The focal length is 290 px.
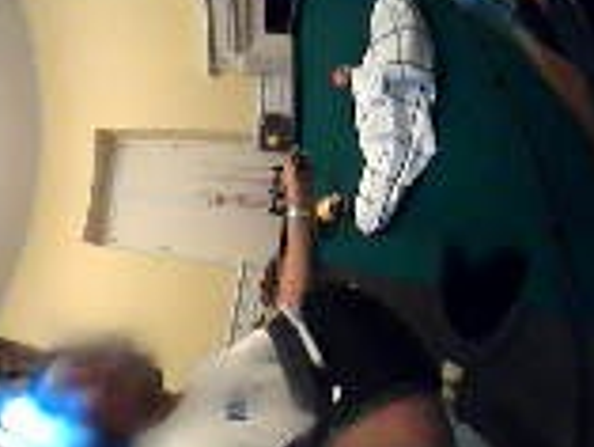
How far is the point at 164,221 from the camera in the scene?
325.1 centimetres

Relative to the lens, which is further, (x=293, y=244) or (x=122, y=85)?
(x=122, y=85)

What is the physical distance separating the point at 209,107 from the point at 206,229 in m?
1.392

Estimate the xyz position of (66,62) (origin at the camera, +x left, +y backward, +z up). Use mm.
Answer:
(2406, -2490, 2071)

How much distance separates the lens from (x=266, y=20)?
2.746m

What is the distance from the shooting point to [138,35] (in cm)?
261.5

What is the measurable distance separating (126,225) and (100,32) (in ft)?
7.756

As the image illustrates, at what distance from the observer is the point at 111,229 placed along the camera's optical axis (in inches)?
122.36

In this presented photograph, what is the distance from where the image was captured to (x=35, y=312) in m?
2.405

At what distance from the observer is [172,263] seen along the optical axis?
301.5 cm

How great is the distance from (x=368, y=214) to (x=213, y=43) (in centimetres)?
307.5

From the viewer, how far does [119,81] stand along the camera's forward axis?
2792mm

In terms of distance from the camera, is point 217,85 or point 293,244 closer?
point 293,244

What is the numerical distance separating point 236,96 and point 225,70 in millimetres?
316

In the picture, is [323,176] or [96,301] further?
[96,301]

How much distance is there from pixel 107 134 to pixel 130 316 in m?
2.319

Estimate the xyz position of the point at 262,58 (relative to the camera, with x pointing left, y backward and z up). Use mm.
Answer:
(214, -3011, 1730)

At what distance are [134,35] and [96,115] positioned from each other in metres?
1.071

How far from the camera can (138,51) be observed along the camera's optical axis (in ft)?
8.847

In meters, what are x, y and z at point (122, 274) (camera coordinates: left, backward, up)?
(1.880, -2.839, -0.567)

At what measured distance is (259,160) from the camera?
3.525 meters
